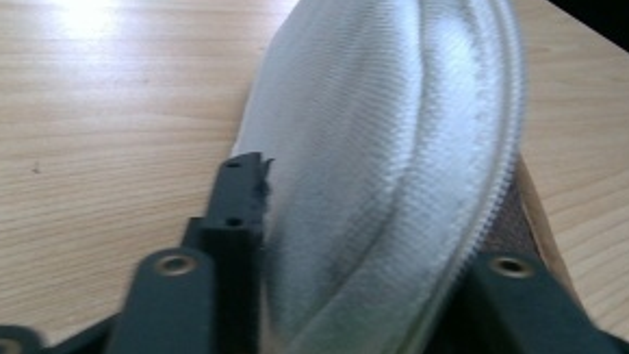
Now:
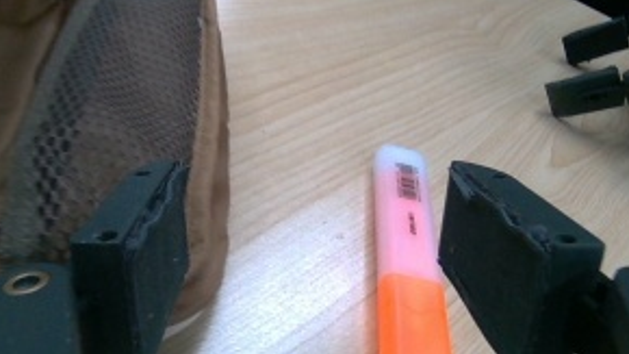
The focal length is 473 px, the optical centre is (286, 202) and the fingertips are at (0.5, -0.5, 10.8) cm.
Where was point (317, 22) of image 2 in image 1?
[539, 133]
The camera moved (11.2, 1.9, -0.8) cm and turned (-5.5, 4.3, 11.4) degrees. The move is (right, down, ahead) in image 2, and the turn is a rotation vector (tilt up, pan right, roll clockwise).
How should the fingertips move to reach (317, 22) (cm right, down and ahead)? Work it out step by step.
In image 1: (539, 133)
Lens distortion: small
Without the rotation = (539, 133) rotated by (5.5, -4.3, -11.4) degrees = (478, 44)
Disparity in x = 478 - 317 = 161 px
Pixels from centre = 478 - 286 = 192 px
Depth = (focal length * move right - pixels from centre * move ahead) / disparity = (473 * 11.2 - 192 * (-0.8)) / 161 = (5297.6 - (-153.6)) / 161 = 5451.2 / 161 = 33.9 cm
Right of the camera = (x - centre x) * depth / focal length = (317 - 286) * 33.9 / 473 = 2.2 cm
Down from the camera = (y - centre y) * depth / focal length = (22 - 202) * 33.9 / 473 = -12.9 cm
Offset = (right, down, depth) - fingertips = (2.2, -12.9, 33.9) - (0.5, -0.5, 10.8) = (1.7, -12.4, 23.1) cm
Between the fingers? no
